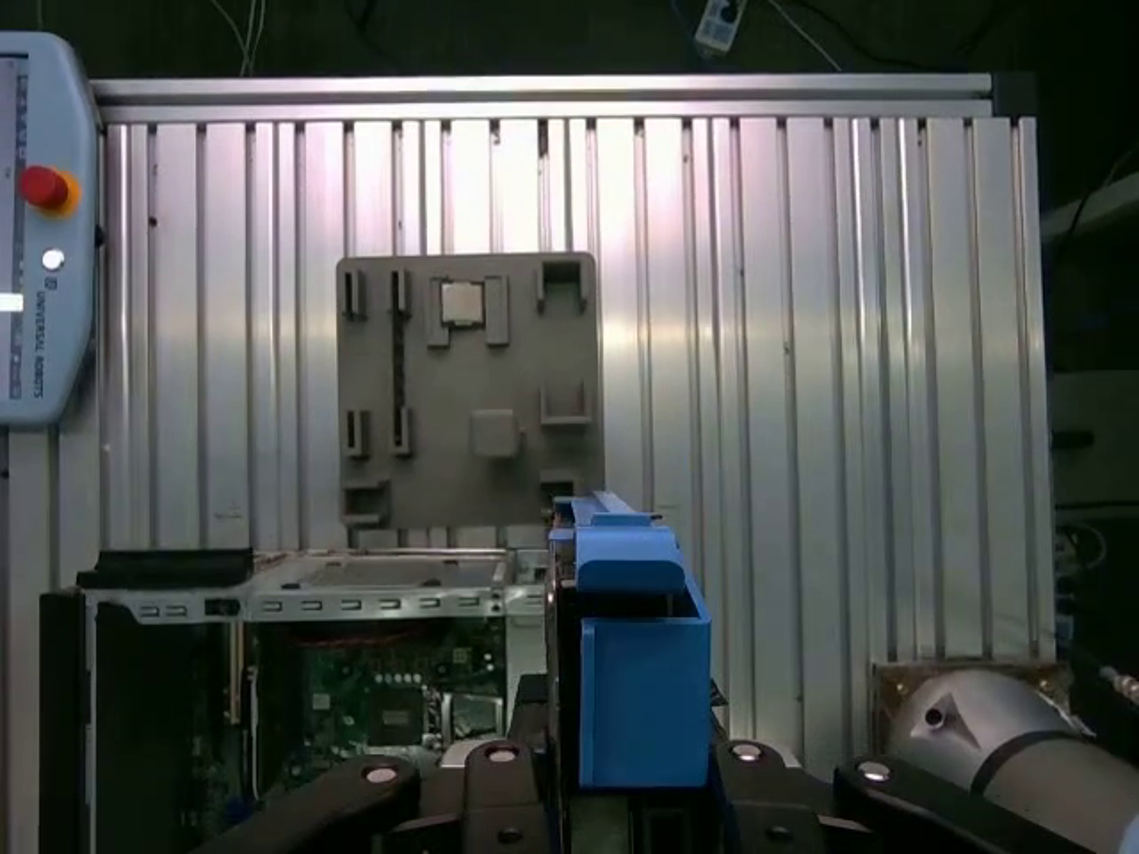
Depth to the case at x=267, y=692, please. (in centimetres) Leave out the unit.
48.8
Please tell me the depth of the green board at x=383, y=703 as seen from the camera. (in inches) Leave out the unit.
21.5
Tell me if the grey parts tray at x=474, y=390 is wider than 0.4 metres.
no
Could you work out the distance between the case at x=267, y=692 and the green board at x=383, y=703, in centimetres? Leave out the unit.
9.2
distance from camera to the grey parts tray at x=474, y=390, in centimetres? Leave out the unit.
56.5
